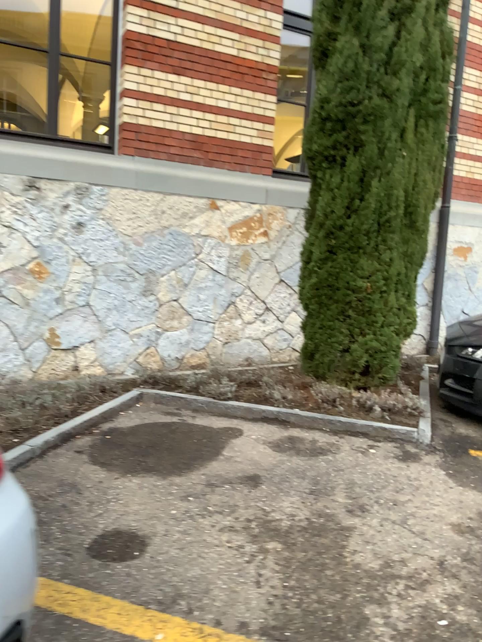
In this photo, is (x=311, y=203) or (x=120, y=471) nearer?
(x=120, y=471)

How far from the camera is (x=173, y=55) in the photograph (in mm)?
4852

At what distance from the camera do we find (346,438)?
377 centimetres

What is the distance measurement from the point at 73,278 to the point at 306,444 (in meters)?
2.44

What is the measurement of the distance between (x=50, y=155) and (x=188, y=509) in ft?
10.5

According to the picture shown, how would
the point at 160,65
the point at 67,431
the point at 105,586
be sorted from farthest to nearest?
the point at 160,65 → the point at 67,431 → the point at 105,586

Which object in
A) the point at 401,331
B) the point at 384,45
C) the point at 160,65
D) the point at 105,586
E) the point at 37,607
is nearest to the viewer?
the point at 37,607

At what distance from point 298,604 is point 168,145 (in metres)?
4.01

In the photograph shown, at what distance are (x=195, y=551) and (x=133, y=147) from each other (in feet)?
11.8

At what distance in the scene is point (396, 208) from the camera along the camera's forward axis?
4.00 meters

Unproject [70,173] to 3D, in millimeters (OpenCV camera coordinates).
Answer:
(-1437, -1194, 4492)

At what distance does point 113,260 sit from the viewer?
473cm

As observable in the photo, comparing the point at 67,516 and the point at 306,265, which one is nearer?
the point at 67,516

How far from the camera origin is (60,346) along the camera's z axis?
15.1 feet

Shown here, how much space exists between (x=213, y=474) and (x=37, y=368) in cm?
205

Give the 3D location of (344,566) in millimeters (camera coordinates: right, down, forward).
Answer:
(445, 1085, 2275)

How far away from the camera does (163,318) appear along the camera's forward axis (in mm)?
4977

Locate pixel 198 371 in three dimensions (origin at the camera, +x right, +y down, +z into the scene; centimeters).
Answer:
(-37, 51, 471)

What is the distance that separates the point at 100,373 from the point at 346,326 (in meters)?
2.09

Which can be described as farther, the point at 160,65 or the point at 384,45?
the point at 160,65

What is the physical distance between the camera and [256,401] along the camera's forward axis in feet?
14.5

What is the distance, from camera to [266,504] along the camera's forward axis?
2.79 m

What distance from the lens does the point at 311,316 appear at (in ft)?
14.0
